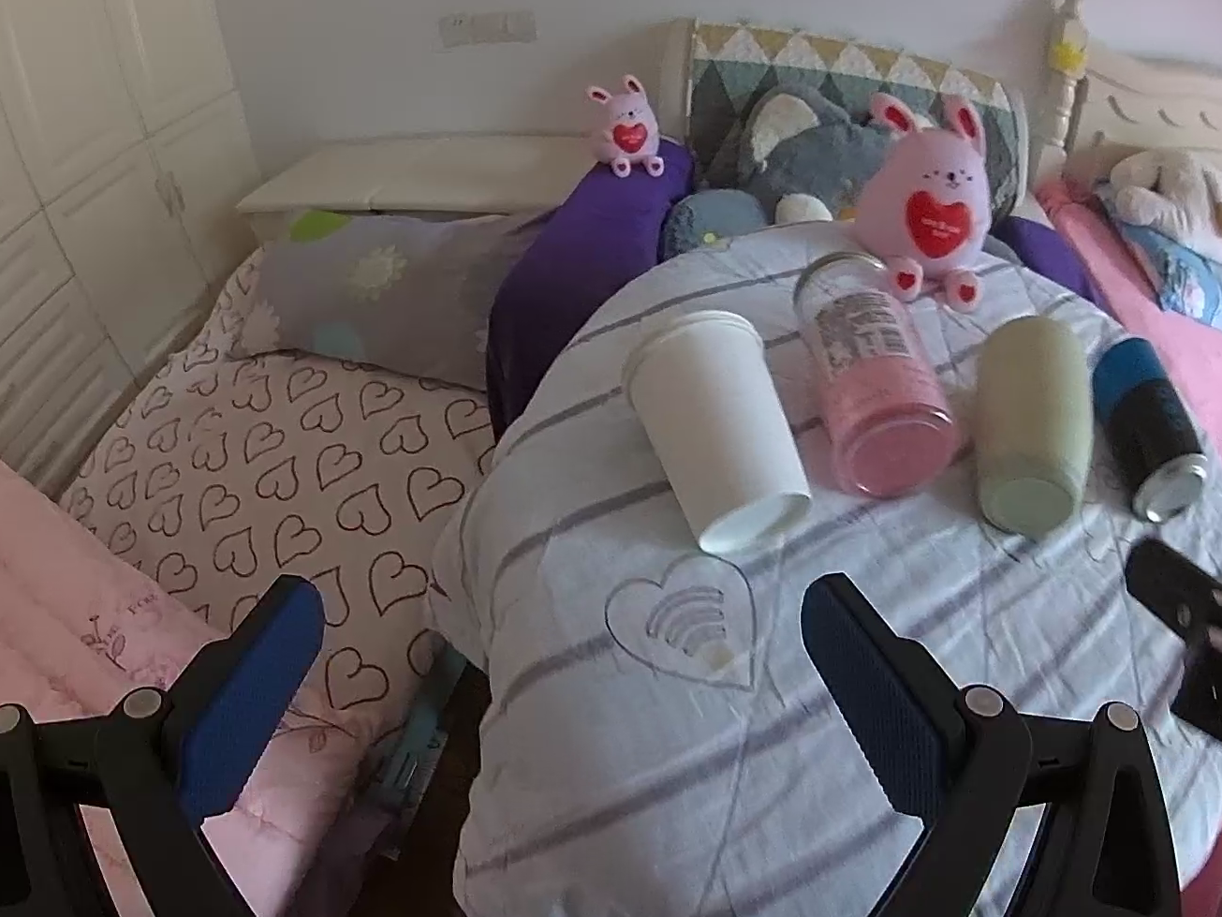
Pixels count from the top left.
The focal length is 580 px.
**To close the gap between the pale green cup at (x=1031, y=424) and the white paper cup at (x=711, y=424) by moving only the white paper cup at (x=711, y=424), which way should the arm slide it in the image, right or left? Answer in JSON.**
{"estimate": "right"}

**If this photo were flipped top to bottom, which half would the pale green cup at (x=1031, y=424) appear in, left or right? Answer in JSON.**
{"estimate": "right"}

